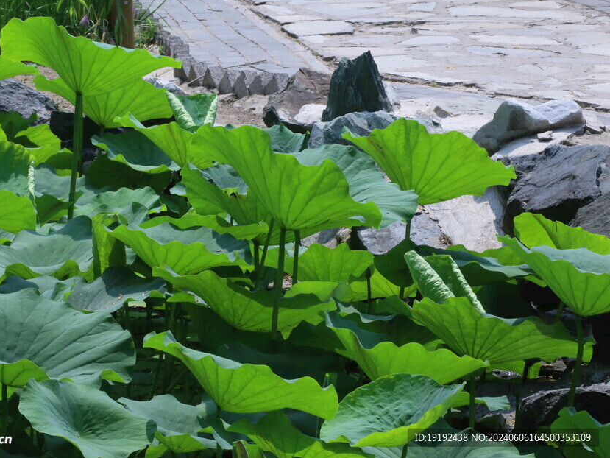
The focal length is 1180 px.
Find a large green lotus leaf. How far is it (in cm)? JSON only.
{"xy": [35, 336], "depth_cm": 275.7}
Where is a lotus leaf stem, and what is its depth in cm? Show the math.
Position in the image: (76, 152)
Edges: (71, 218), (80, 93)
Size in the image = sqrt((80 - 71)^2 + (218 - 93)^2) = 125 px
Real size ≈ 38.6 cm
Depth = focal length * real size / size in the image = 1180 * 38.6 / 125 = 364.4 cm
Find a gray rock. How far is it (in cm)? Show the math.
Position in the image: (526, 121)
Edges: (474, 135), (580, 107)
Size in the image = sqrt((580 - 474)^2 + (135 - 107)^2) = 110 px
Real size ≈ 42.6 cm
Depth = focal length * real size / size in the image = 1180 * 42.6 / 110 = 457.0 cm
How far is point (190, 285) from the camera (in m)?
2.818
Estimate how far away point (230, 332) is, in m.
2.964
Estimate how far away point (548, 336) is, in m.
2.736
